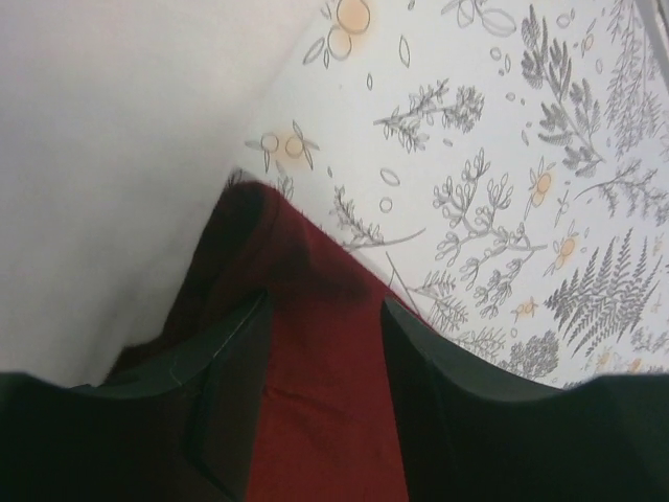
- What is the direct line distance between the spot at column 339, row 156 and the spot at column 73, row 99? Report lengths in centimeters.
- about 8.3cm
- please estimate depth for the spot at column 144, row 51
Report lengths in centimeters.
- about 10.3cm
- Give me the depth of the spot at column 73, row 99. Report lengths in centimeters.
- about 9.8cm
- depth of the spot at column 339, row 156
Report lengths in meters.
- about 0.148m
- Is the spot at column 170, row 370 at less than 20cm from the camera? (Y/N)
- Y
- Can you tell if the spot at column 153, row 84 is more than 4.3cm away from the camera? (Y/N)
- Y
